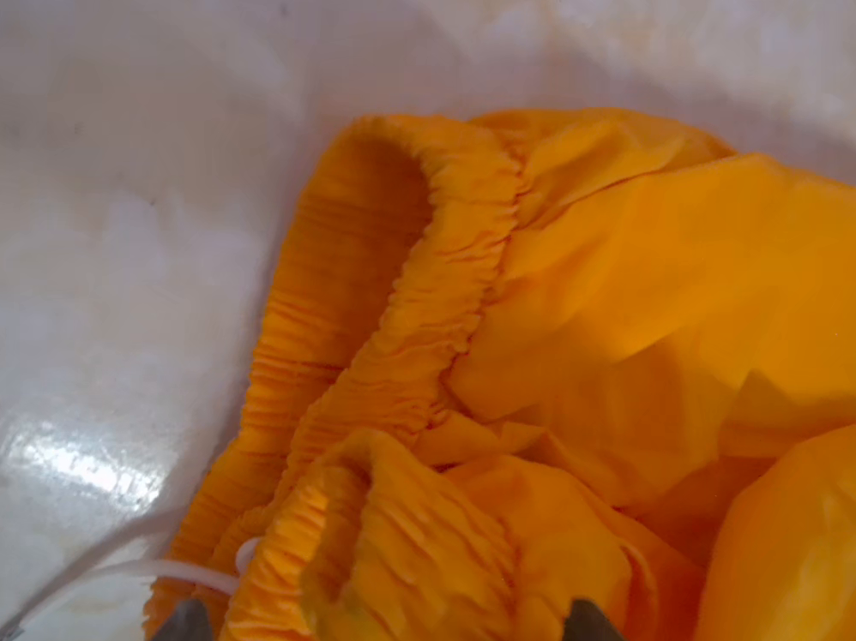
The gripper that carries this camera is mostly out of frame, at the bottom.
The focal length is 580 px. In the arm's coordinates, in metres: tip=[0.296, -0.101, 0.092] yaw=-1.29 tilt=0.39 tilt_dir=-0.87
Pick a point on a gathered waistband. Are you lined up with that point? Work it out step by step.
Gathered waistband: at (383, 362)
Going straight down, the gripper lands at: (293, 439)
Gap right in the image ≈ 0.024 m
Gap up in the image ≈ 0.019 m
Image right, in the arm's axes = (cos(yaw), sin(yaw)) = (cos(-1.29), sin(-1.29)) = (0.277, -0.961)
Image up, in the arm's axes = (-sin(yaw), cos(yaw)) = (0.961, 0.277)
Move = gap right × image right + gap up × image up = 0.024 × (0.277, -0.961) + 0.019 × (0.961, 0.277) = (0.025, -0.018) m
Target = tip + move = (0.296, -0.101) + (0.025, -0.018) = (0.321, -0.119) m
Distance to move = √(0.025² + (-0.018)²) = 0.031 m
Lined up (within 0.02 m)? 0.031 ≥ 0.02, so no
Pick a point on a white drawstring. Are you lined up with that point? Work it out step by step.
White drawstring: at (173, 572)
Going straight down, the gripper lands at: (293, 439)
Gap right in the image ≈ -0.034 m
Gap up in the image ≈ -0.044 m
Image right, in the arm's axes = (cos(yaw), sin(yaw)) = (cos(-1.29), sin(-1.29)) = (0.277, -0.961)
Image up, in the arm's axes = (-sin(yaw), cos(yaw)) = (0.961, 0.277)
Move = gap right × image right + gap up × image up = -0.034 × (0.277, -0.961) + (-0.044) × (0.961, 0.277) = (-0.052, 0.020) m
Target = tip + move = (0.296, -0.101) + (-0.052, 0.020) = (0.244, -0.081) m
Distance to move = √((-0.052)² + 0.020²) = 0.056 m
Lined up (within 0.02 m)? 0.056 ≥ 0.02, so no
